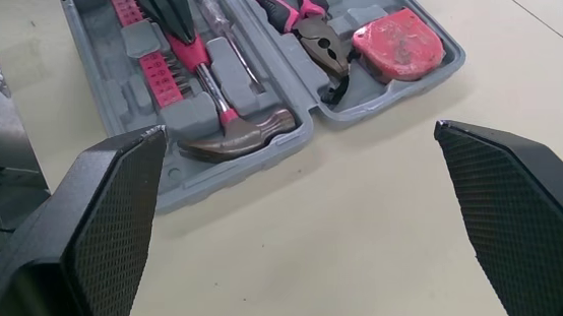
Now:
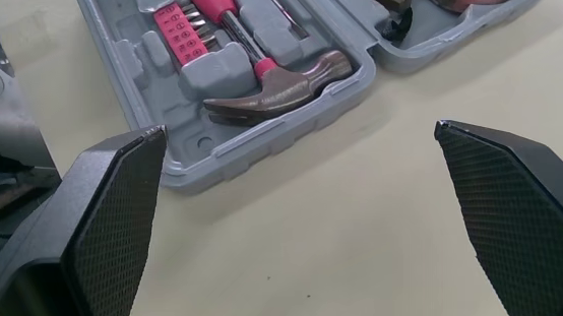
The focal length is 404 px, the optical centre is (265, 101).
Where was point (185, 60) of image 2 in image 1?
[163, 103]
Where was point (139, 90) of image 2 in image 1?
[123, 125]
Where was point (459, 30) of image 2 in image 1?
[380, 101]
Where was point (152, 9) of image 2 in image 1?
[139, 55]
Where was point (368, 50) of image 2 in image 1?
[309, 110]
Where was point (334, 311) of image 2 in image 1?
[263, 312]
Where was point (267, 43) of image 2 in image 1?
[231, 95]
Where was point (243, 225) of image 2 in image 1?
[199, 242]
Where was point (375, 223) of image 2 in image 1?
[301, 247]
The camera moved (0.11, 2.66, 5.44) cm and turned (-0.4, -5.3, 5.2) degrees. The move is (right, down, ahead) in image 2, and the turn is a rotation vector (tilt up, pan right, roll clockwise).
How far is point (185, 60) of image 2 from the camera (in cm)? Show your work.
In image 1: (163, 103)
Lens distortion: small
With the camera's turn undone = (163, 103) rotated by (0.4, 5.3, -5.2) degrees = (202, 108)
Shift in y = 108 - 60 = 48 px
Pixels from centre = 108 - 101 = 7 px
Depth = (focal length × move down - pixels from centre × move ahead) / shift = (404 × 2.66 - 7 × 5.44) / 48 = (1074.64 - 38.08) / 48 = 1036.56 / 48 = 21.6 cm
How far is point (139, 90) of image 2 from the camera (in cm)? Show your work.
In image 1: (123, 125)
Lens distortion: small
With the camera's turn undone = (123, 125) rotated by (0.4, 5.3, -5.2) degrees = (166, 132)
Shift in y = 132 - 90 = 42 px
Pixels from centre = 132 - 101 = 31 px
Depth = (focal length × move down - pixels from centre × move ahead) / shift = (404 × 2.66 - 31 × 5.44) / 42 = (1074.64 - 168.64) / 42 = 906 / 42 = 21.6 cm
